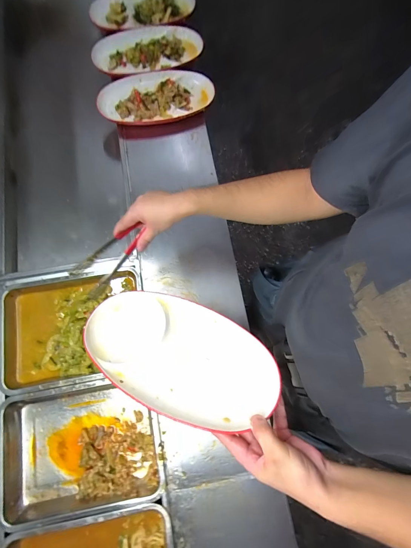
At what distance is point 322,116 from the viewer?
164.5cm

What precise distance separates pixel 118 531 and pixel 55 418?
276mm

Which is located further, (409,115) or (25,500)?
(25,500)

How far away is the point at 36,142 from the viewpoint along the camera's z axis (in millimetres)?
926

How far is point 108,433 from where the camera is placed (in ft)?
2.05

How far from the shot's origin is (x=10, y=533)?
0.54 meters

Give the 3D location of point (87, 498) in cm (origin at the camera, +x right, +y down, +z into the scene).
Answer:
(-25.4, 48.5, 58.0)

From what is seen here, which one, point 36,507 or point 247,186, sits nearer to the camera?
point 247,186

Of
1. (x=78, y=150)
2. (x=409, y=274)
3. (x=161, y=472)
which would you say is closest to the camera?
(x=409, y=274)

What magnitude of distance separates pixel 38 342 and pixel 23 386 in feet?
0.34

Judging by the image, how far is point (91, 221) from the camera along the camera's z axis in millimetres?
806

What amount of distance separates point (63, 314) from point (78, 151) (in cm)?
68.2

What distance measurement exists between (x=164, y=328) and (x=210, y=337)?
0.265 ft

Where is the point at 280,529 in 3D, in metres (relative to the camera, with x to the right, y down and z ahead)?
(0.154, 0.526, 0.553)

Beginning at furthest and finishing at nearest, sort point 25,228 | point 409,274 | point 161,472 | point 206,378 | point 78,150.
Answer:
point 78,150 → point 25,228 → point 161,472 → point 206,378 → point 409,274

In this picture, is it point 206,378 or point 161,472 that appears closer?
point 206,378

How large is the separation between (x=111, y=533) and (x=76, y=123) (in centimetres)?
118.3

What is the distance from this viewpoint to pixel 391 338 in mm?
255

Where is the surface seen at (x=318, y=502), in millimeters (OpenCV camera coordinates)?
(130, 262, 308)

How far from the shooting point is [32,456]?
0.62 m

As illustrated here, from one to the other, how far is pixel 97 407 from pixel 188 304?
1.266 ft

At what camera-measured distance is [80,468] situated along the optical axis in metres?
0.59

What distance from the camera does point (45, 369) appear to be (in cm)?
65.0
